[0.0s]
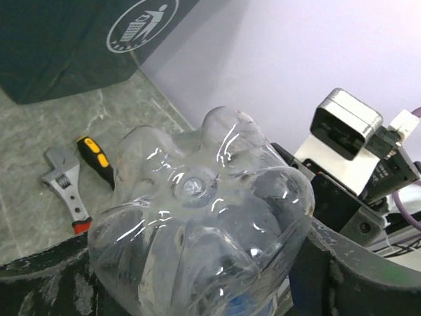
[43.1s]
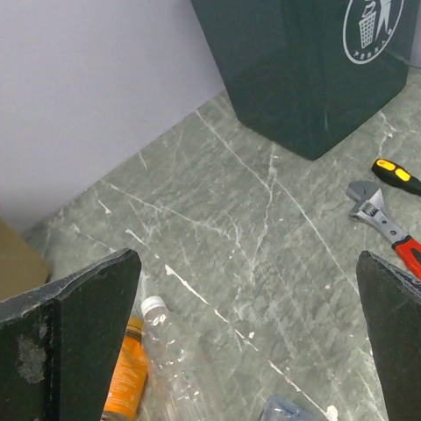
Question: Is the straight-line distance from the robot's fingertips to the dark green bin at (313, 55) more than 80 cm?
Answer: no

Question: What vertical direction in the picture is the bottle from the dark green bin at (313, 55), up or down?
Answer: down

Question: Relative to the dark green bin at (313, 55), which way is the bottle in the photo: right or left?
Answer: left

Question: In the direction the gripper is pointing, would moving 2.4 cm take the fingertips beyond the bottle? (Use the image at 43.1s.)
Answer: no

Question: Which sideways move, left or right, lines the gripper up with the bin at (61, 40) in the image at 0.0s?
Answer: left

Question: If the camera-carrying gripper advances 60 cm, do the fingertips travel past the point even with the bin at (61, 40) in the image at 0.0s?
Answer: yes

